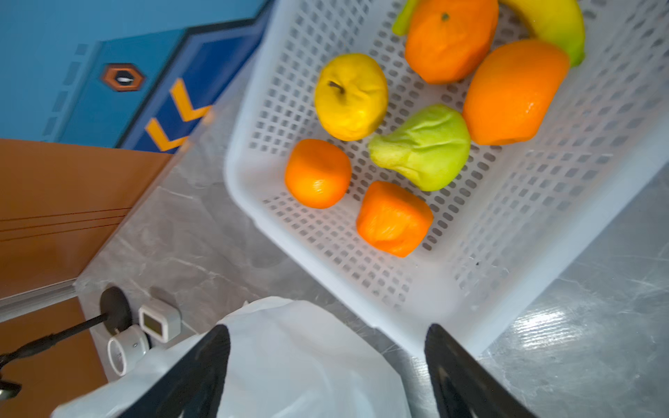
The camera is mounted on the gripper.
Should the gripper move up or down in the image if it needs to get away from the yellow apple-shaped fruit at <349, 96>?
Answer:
down
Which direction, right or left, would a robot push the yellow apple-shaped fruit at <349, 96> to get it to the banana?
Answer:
right
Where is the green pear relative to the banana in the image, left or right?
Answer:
left
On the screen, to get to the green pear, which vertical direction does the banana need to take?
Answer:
down
